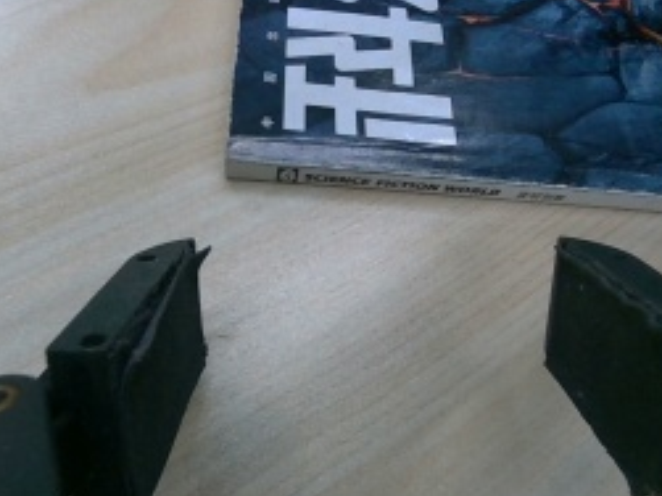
> How far back from the lens is the surface at 325,215? Reply in plain English.
The surface at 325,215 sits 5.1 in from the camera.
> How far does the surface at 402,426 sit from the surface at 412,164? Reply in plain English.
The estimated distance from the surface at 402,426 to the surface at 412,164 is 2.3 in.
> Between the surface at 634,465 and the surface at 483,370, how much farther out is the latter? Reply in plain English.
The depth gap between the surface at 634,465 and the farther surface at 483,370 is 1.7 in.
> depth of the surface at 431,492
Reply in plain English.
The distance from the camera to the surface at 431,492 is 4.2 in.
> Estimate the distance between the camera and the surface at 402,230. Reply in plain English.
From the viewpoint of this photo, the surface at 402,230 is 5.2 in away.
> Less than 3.6 in from the camera: is that where the surface at 412,164 is? Reply YES or NO.
NO
